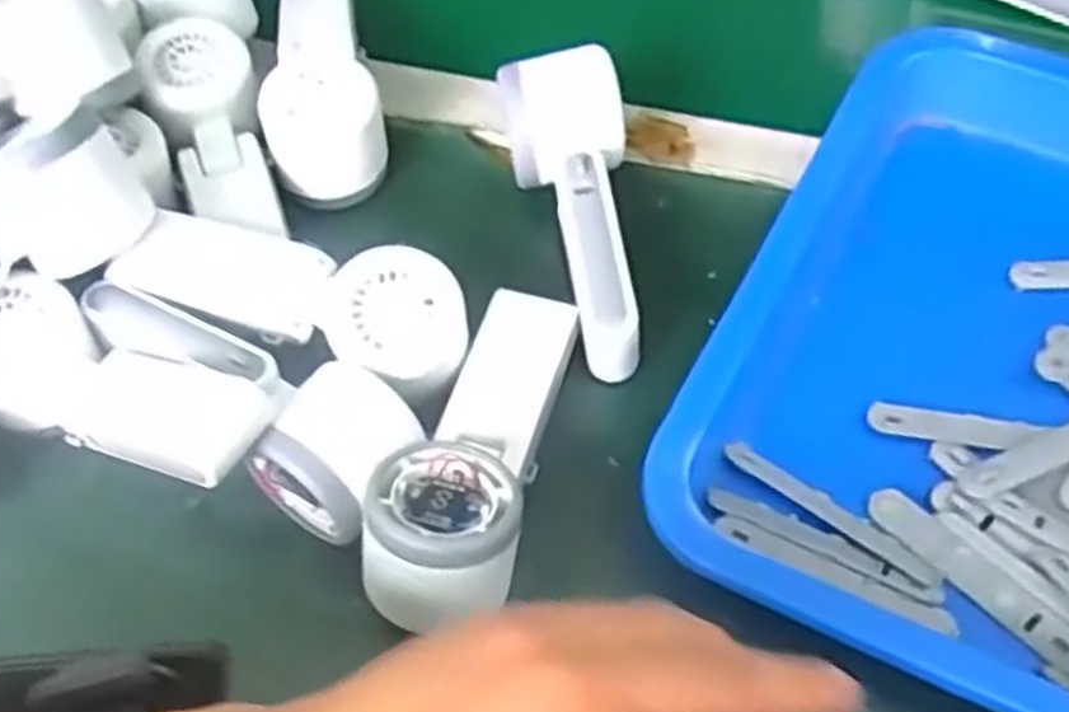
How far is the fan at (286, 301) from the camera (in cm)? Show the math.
Opposite edges: (153, 222), (468, 343)
Actual size ≈ 14.4 cm
Size in the image = √((468 − 153)² + (343 − 222)²) = 337 px
Focal length ≈ 990 px
Distance from the camera = focal length × actual size / size in the image = 990 × 14.4 / 337 = 42.3 cm
